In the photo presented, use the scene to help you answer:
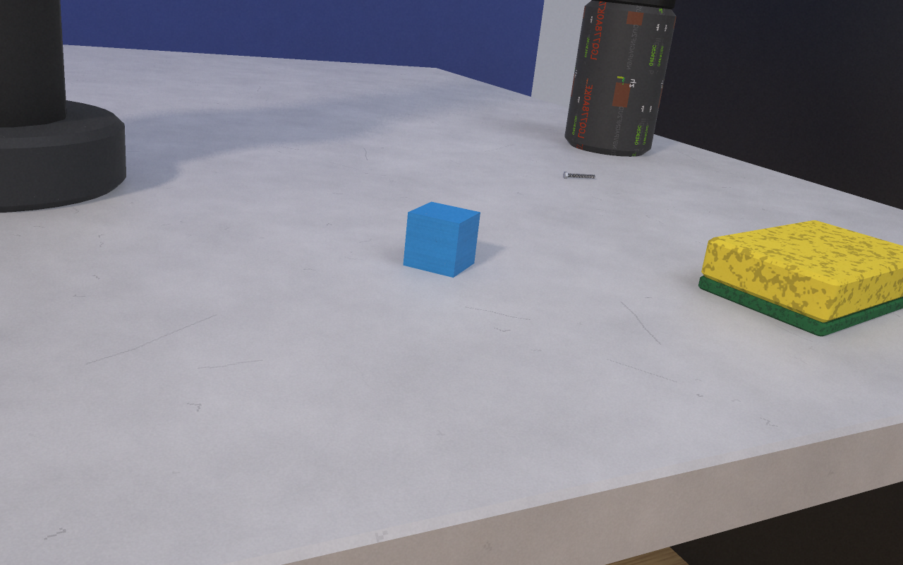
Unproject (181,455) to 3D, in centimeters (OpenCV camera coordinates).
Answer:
(-7.0, 4.5, 20.7)

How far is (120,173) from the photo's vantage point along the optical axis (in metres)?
0.429

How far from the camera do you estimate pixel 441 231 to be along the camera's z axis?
35.3cm

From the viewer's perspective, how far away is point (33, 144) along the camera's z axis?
37.2cm

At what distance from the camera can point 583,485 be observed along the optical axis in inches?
8.44

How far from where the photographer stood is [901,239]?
1.700 ft

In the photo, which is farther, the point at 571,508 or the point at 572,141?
the point at 572,141

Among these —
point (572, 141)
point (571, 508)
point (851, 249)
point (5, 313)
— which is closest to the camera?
point (571, 508)

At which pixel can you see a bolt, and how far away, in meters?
[578,175], 0.586 meters

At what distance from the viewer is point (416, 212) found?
0.358 metres

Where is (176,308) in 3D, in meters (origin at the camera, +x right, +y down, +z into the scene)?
(-0.101, 0.010, 0.294)

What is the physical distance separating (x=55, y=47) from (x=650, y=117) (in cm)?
47.0

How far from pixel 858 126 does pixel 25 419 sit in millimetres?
994

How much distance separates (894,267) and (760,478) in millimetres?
168

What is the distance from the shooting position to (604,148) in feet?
2.262

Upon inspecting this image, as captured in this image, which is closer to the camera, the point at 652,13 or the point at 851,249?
the point at 851,249

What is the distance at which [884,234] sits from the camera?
1.727 feet

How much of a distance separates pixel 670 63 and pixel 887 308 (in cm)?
95.4
